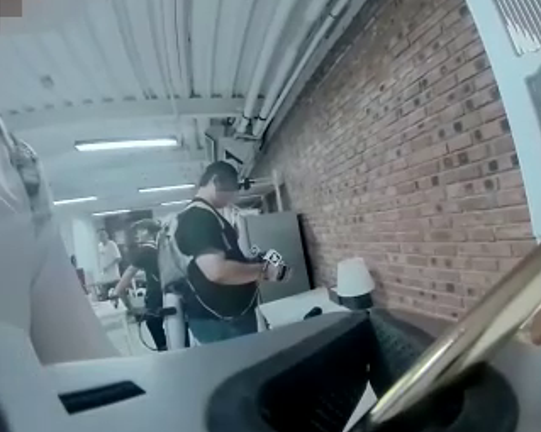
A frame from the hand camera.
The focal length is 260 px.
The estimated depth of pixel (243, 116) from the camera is 2.676 metres.
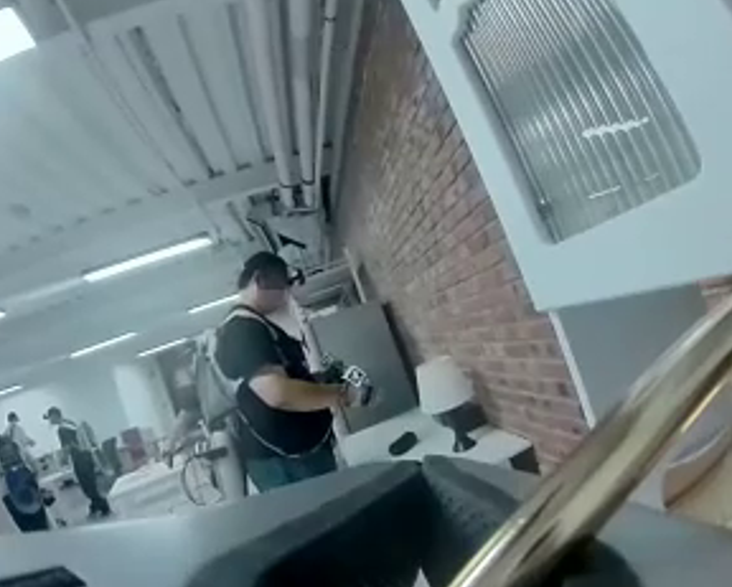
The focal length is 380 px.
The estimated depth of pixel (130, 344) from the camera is 3.756 metres.
